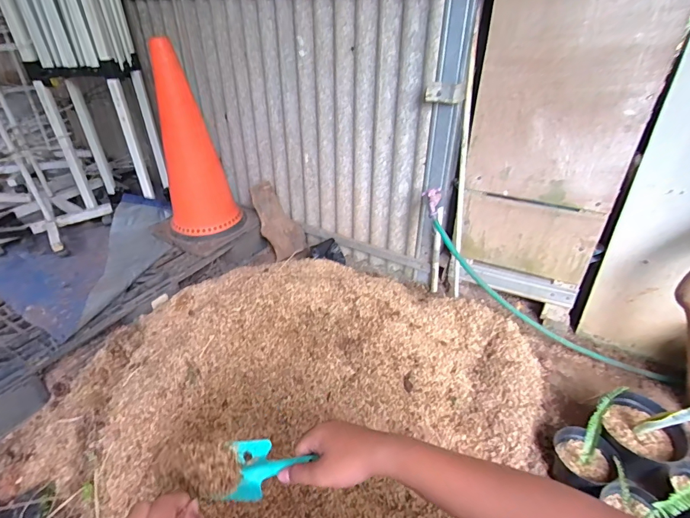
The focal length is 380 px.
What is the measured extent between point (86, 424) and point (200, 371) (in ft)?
0.870

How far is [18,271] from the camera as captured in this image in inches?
50.40

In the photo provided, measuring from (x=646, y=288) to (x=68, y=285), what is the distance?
5.623 ft

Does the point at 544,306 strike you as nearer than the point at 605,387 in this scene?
No

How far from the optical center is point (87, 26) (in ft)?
3.854

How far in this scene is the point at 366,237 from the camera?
140.8cm

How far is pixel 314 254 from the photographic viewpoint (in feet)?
4.664

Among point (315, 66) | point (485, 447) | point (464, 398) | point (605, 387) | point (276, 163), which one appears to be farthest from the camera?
point (276, 163)

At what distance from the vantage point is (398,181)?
1235mm

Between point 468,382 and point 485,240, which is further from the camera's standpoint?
point 485,240

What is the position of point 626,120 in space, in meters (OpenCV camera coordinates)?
(0.657, -0.322, 0.876)

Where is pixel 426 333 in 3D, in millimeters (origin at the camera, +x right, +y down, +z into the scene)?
(223, 204, 1024)

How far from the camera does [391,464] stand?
1.350 ft

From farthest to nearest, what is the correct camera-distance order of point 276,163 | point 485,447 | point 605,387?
point 276,163 → point 605,387 → point 485,447

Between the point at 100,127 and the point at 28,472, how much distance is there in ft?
4.661

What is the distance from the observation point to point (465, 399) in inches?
36.84

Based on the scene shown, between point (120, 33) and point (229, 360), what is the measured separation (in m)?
1.213

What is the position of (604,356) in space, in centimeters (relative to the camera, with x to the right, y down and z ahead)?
(78.2, 29.3, 113.3)

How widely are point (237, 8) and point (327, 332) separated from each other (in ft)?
3.609

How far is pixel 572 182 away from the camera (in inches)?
39.20

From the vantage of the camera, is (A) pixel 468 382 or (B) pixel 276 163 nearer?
(A) pixel 468 382

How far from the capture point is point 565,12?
82.9cm

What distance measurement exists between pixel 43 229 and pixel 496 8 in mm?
1599
